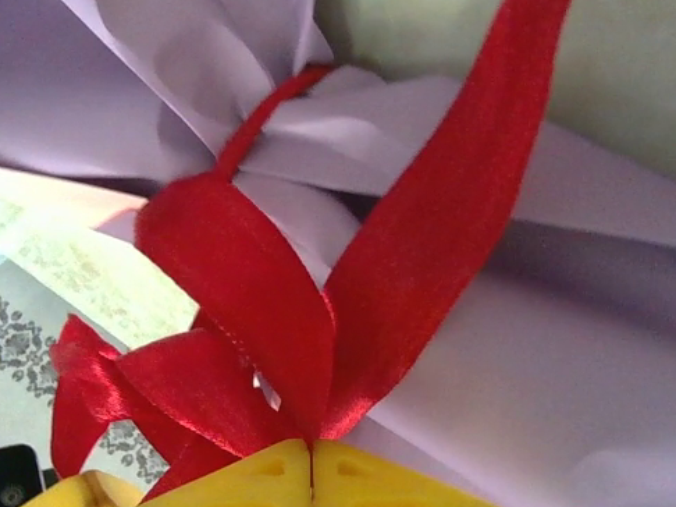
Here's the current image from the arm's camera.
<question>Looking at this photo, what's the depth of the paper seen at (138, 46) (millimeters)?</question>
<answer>About 91 millimeters</answer>
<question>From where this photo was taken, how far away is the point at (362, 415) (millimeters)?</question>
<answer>About 96 millimeters</answer>
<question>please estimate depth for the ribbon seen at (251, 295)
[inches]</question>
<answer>About 3.7 inches</answer>
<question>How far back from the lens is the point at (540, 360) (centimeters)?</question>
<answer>About 9.5 centimeters</answer>
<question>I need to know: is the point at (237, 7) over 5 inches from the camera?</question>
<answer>No</answer>
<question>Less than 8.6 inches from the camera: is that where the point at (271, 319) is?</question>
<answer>Yes</answer>
